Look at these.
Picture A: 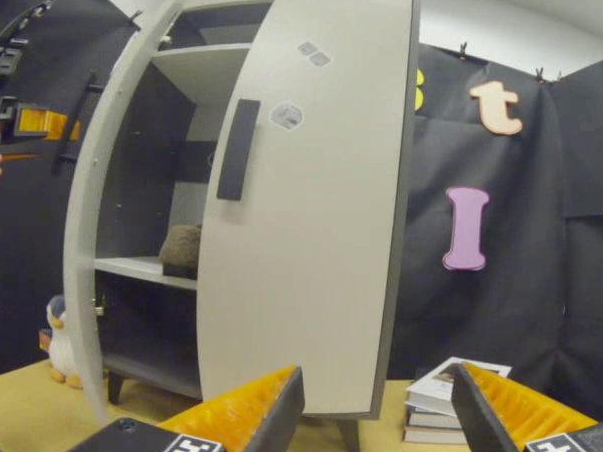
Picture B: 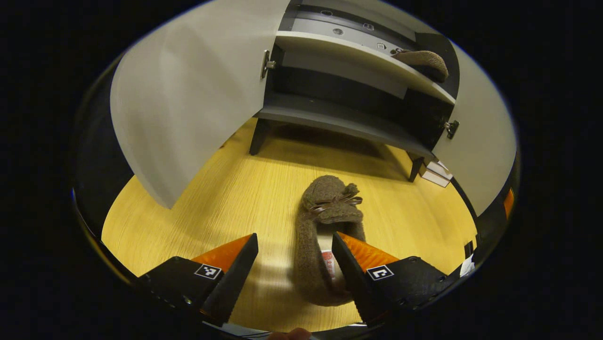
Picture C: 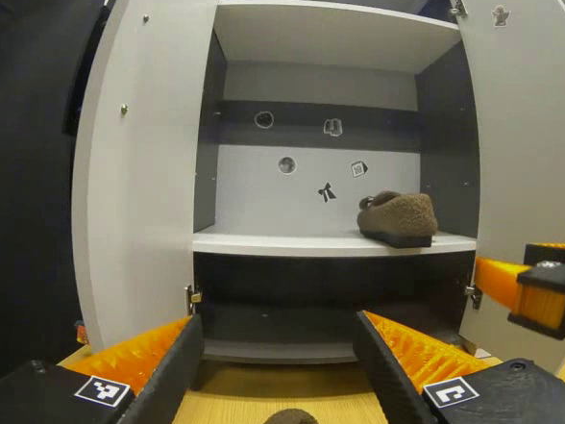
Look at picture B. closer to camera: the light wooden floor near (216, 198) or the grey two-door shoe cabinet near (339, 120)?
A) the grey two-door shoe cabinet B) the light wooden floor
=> B
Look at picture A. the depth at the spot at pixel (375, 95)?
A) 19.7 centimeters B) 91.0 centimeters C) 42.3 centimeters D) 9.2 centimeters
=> C
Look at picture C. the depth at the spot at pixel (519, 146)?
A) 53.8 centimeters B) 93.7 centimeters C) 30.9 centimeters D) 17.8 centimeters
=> C
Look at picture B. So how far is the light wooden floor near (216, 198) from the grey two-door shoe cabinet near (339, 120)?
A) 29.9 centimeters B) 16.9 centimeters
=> A
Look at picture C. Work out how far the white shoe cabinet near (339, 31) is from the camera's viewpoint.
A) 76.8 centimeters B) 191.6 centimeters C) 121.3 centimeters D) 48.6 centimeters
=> D
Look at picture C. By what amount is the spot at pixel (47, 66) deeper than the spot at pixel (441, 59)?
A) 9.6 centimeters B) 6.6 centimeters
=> A
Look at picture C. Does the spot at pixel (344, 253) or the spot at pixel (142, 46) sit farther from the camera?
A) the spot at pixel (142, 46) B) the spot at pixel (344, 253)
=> B
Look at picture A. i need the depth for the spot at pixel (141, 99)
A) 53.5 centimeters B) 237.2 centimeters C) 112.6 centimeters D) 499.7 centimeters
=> A
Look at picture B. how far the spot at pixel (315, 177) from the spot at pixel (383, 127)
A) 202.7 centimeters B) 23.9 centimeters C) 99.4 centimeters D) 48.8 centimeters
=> B
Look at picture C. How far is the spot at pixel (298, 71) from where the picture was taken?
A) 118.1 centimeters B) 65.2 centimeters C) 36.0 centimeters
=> B
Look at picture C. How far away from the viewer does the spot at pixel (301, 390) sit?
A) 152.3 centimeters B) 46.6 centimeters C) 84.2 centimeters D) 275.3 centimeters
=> B
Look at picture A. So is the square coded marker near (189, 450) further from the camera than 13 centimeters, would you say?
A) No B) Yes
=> A
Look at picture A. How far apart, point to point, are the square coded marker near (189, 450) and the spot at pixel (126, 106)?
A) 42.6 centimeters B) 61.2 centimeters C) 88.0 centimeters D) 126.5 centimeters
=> B
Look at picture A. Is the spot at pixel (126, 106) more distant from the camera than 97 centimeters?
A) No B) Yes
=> A
